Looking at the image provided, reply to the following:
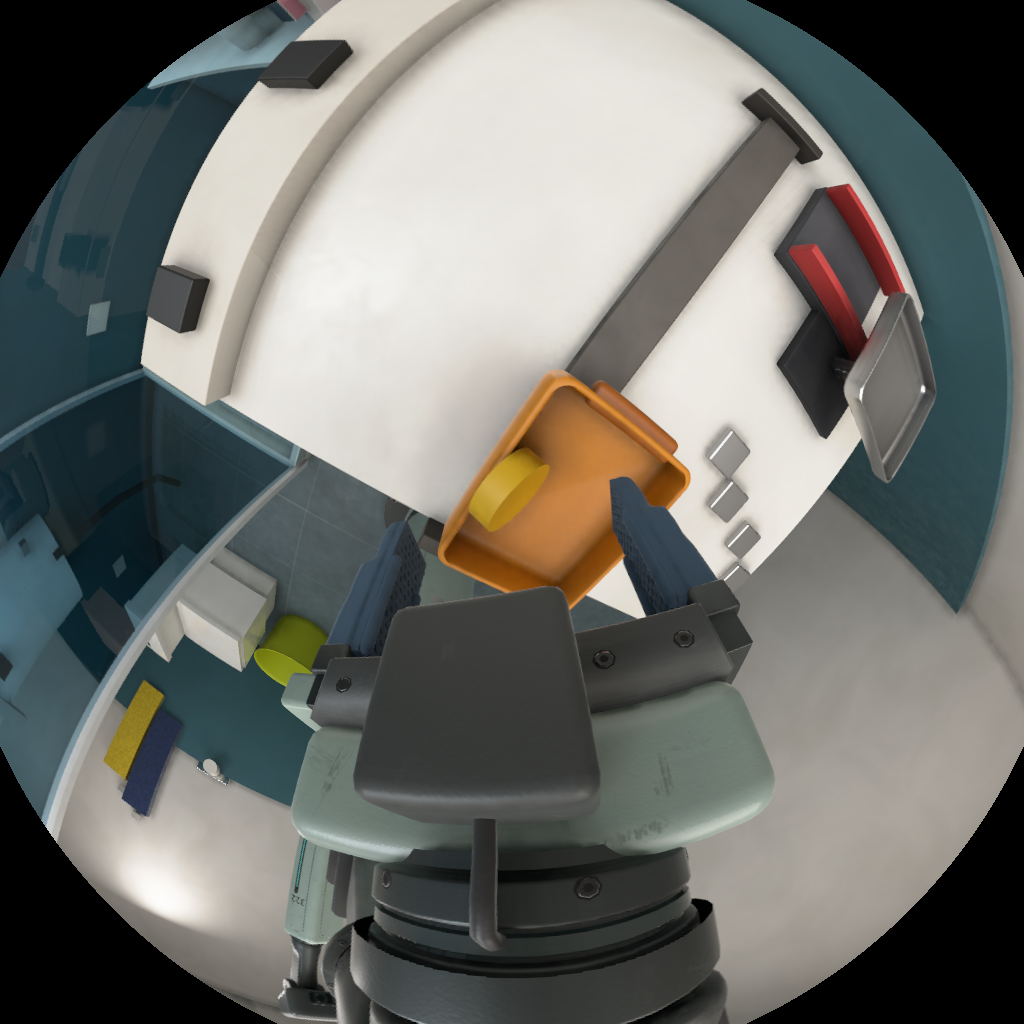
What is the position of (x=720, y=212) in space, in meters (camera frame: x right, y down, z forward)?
(0.151, -0.217, 0.143)

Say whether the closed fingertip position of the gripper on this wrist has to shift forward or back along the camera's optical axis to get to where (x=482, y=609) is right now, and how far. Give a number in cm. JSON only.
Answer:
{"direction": "back", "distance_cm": 10.5}

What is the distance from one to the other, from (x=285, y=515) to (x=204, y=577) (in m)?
0.597

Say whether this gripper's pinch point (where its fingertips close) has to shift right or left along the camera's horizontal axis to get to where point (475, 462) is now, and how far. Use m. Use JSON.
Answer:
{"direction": "left", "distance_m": 0.029}

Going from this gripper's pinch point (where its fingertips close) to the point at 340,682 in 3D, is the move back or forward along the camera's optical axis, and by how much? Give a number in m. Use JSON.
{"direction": "back", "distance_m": 0.090}

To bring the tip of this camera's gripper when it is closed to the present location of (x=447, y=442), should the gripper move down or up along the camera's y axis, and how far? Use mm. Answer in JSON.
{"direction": "up", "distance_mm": 60}

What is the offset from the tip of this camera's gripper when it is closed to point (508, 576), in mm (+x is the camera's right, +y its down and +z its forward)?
(-2, 37, 66)

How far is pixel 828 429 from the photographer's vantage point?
230 millimetres

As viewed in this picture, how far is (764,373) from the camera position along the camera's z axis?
22.0 centimetres

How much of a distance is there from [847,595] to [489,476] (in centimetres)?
161.5

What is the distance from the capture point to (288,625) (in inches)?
60.63

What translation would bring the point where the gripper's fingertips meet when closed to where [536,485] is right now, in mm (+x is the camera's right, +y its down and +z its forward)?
(14, -21, 33)

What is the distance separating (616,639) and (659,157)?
308mm

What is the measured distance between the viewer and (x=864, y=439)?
0.513 ft

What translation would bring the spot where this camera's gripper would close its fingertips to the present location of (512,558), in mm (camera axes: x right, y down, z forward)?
(0, 27, 80)

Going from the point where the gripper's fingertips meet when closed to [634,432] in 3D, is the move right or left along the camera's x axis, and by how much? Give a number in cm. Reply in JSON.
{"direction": "right", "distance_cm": 6.2}

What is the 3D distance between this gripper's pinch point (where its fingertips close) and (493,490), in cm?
1.9

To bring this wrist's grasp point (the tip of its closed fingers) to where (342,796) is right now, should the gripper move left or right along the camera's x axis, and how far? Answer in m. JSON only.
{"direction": "left", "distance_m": 0.032}

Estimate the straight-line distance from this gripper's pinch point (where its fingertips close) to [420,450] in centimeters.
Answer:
13.4

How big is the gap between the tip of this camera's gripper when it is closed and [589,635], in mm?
93
